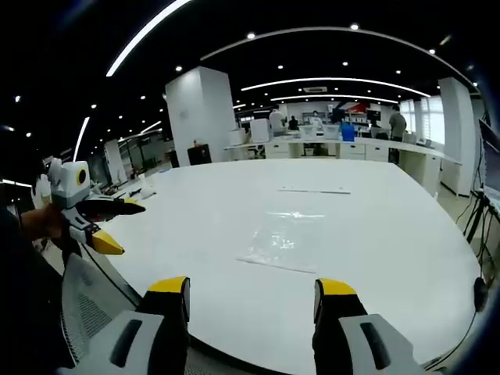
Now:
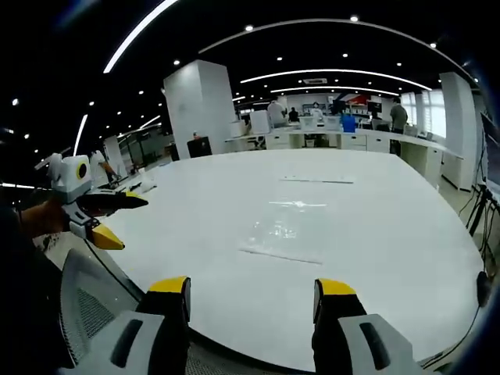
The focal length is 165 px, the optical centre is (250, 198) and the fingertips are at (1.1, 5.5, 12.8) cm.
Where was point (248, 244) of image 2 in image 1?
[245, 254]
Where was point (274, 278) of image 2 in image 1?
[271, 287]
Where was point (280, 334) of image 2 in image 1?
[276, 341]
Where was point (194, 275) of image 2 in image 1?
[194, 278]
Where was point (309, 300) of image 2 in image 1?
[307, 303]
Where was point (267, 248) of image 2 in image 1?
[265, 258]
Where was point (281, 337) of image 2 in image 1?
[278, 344]
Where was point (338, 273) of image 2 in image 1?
[337, 276]
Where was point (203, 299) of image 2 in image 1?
[201, 307]
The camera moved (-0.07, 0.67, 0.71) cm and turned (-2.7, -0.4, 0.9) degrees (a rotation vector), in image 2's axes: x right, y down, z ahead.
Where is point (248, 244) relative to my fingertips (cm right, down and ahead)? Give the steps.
In image 1: (245, 254)
Lens distortion: small
Corrected for the turn = (245, 254) rotated by (2.7, 0.4, -0.9) degrees = (247, 246)
Shift in y = 246 - 244 = 2 px, too small to triangulate
Depth by eye: about 34.9 cm
Right of the camera: about -0.5 cm
Down from the camera: about 10.0 cm
From the fingertips = (right, down, depth) - fingertips = (-0.5, 10.0, 34.9) - (1.1, 5.5, 12.8) = (-1.6, 4.5, 22.1) cm
Would the fingertips close on that exact spot? no
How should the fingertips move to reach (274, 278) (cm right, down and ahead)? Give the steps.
In image 1: (271, 287)
Lens distortion: too large to triangulate
Depth by eye: about 25.9 cm
Right of the camera: about 4.1 cm
Down from the camera: about 13.7 cm
From the fingertips = (right, down, depth) - fingertips = (4.1, 13.7, 25.9) - (1.1, 5.5, 12.8) = (3.0, 8.2, 13.1) cm
Would the fingertips close on that exact spot? no
